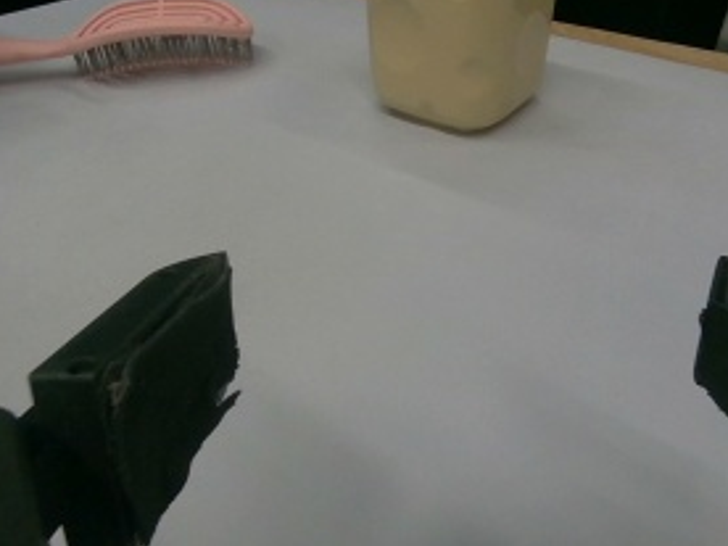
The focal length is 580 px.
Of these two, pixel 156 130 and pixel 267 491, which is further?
pixel 156 130

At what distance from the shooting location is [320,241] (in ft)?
0.802

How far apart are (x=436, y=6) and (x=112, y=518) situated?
260mm

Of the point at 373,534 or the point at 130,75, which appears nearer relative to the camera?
the point at 373,534

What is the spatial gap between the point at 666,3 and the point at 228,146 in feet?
5.098

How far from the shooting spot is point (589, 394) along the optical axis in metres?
0.176

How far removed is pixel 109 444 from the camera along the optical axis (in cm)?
6.5

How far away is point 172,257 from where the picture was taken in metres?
0.242

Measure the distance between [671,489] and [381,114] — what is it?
0.248m

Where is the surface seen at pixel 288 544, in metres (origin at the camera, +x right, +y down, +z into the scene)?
(-0.019, 0.069, 0.149)

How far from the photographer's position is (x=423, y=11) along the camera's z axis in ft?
0.899

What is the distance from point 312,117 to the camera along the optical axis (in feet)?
1.102

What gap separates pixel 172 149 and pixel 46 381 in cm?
27.3

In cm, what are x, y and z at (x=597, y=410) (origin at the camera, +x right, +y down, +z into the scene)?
(7.1, 4.2, 17.1)

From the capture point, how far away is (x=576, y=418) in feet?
0.557

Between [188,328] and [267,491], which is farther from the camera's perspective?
[267,491]

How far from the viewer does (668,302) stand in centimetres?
20.3

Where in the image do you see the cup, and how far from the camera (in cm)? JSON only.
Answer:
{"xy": [457, 30], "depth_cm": 26.9}
